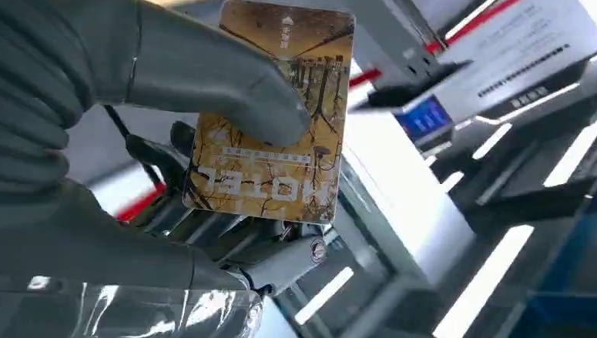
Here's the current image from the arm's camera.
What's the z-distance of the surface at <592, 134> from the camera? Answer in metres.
3.841 metres
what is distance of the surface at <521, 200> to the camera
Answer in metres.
3.734 metres
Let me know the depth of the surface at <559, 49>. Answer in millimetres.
5581 millimetres
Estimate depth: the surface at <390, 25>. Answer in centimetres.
140.9 centimetres
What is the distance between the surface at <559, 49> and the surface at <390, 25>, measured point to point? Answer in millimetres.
5960 millimetres
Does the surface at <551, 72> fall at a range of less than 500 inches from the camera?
Yes
